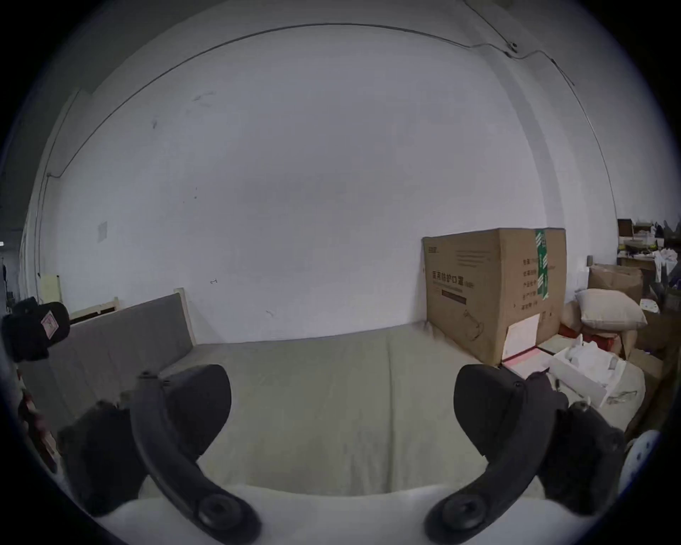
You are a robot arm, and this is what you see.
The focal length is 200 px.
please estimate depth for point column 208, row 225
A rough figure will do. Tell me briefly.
The depth of point column 208, row 225 is 103 centimeters.
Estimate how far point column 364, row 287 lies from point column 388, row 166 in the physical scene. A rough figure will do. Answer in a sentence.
A straight line from point column 388, row 166 to point column 364, row 287 would be 72 centimeters long.
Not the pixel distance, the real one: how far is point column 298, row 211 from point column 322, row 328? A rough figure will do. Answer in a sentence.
As the crow flies, point column 298, row 211 to point column 322, row 328 is 67 centimeters.
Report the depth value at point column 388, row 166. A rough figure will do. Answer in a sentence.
From where the picture was taken, point column 388, row 166 is about 105 centimeters away.
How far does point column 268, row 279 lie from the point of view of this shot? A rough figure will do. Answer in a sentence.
Point column 268, row 279 lies at roughly 108 centimeters from the camera.
